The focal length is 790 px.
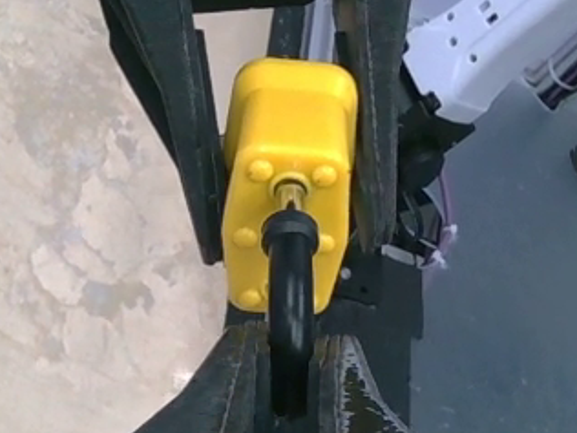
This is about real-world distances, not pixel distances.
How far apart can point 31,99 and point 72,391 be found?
21.6 centimetres

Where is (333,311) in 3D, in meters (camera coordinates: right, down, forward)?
(0.034, 0.071, 0.586)

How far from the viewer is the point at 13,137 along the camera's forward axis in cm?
54.7

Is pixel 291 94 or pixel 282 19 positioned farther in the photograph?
pixel 282 19

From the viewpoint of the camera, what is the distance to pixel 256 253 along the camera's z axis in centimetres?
16.7

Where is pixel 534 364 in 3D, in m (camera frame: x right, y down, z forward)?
(0.209, 0.125, 0.656)

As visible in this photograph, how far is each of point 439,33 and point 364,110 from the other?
14.12 inches

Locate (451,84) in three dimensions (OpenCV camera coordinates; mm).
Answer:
(108, -87, 514)

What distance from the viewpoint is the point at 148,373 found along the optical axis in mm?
504

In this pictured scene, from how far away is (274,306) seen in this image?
0.139 meters

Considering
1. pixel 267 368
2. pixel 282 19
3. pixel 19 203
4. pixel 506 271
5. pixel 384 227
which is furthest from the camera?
pixel 282 19

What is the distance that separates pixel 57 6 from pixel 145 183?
16.6 centimetres

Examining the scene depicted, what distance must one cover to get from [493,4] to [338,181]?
378 mm

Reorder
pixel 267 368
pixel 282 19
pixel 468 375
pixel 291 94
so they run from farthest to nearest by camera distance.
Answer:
pixel 282 19, pixel 468 375, pixel 291 94, pixel 267 368

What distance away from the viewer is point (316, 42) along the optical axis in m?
0.753

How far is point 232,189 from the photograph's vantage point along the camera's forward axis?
0.526 ft

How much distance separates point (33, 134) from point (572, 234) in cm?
51.7

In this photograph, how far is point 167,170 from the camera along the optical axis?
23.31 inches

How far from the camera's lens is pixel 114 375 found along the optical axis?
493 mm

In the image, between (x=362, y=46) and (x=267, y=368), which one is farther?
(x=362, y=46)

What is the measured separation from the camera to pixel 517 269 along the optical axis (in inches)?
27.85

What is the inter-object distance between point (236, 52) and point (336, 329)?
26.8 centimetres

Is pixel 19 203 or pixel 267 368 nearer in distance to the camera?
pixel 267 368
